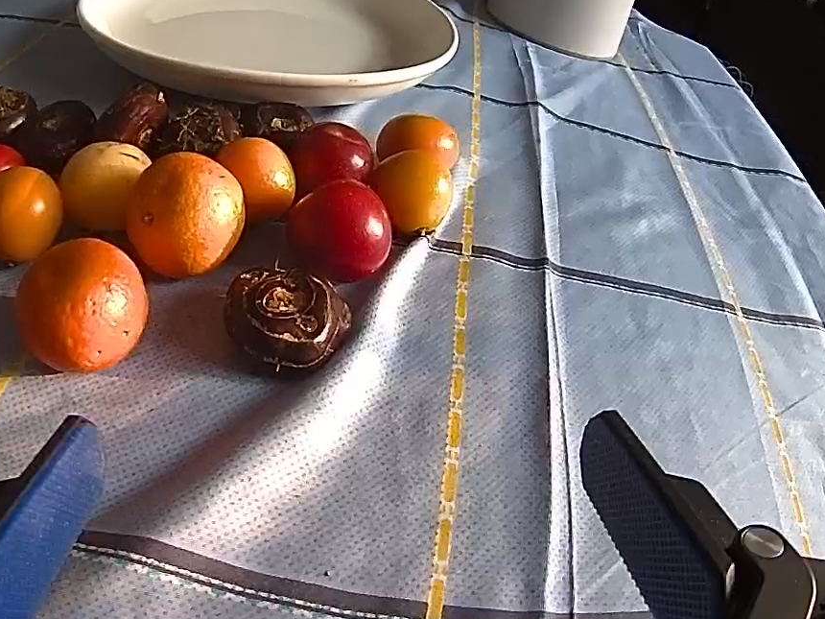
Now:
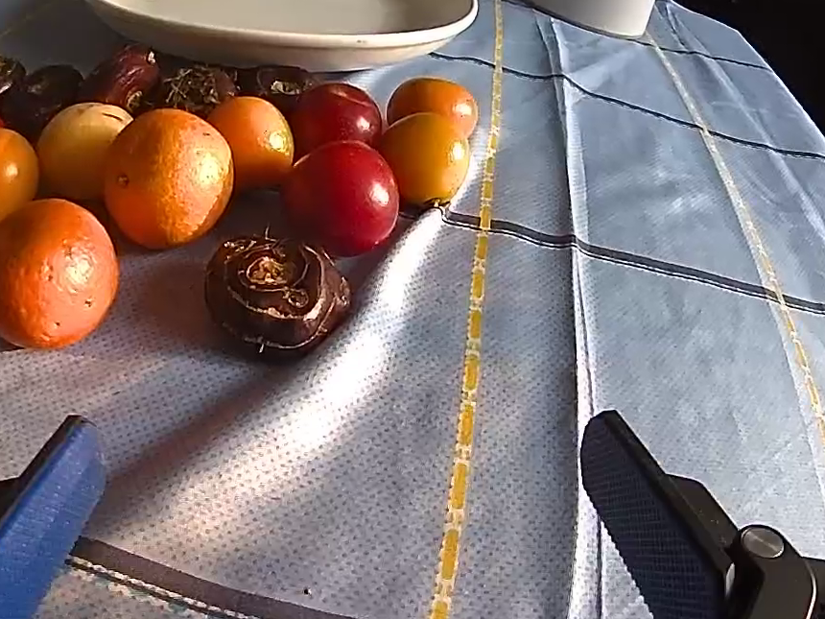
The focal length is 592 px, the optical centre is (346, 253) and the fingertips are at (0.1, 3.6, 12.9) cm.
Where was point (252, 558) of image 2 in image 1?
[280, 547]
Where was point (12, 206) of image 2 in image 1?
[42, 240]
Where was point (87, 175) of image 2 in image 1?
[111, 211]
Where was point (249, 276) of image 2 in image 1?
[266, 305]
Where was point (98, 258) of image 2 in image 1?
[133, 293]
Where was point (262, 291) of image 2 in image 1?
[277, 318]
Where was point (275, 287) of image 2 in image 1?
[288, 315]
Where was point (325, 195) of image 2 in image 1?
[327, 229]
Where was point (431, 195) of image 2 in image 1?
[418, 225]
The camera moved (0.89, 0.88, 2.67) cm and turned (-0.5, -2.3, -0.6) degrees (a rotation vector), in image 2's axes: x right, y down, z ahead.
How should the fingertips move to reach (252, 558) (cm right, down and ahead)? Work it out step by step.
Same point in image 1: (280, 547)
Lens distortion: large, but it mostly cancels out here
Corrected for the turn = (280, 547) rotated by (0.5, 2.3, 0.6) degrees = (301, 539)
Shift in x = 301 - 252 = 49 px
Pixels from centre = 301 - 346 = -45 px
Depth = (focal length × move right - pixels from centre × move ahead) / shift = (592 × 0.89 - (-45) × 2.67) / 49 = (526.88 - (-120.15)) / 49 = 647.03 / 49 = 13.2 cm
Right of the camera ≈ -2.3 cm
Down from the camera ≈ 7.6 cm
Offset = (right, down, depth) - fingertips = (-2.3, 7.6, 13.2) - (0.1, 3.6, 12.9) = (-2.4, 4.0, 0.3) cm
Between the fingers? no
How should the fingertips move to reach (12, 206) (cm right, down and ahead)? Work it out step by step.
Same point in image 1: (42, 240)
Lens distortion: too large to triangulate
Estimated depth ≈ 18.5 cm
Right of the camera ≈ -11.8 cm
Down from the camera ≈ -1.6 cm
Offset = (right, down, depth) - fingertips = (-11.8, -1.6, 18.5) - (0.1, 3.6, 12.9) = (-11.9, -5.2, 5.6) cm
Between the fingers? no
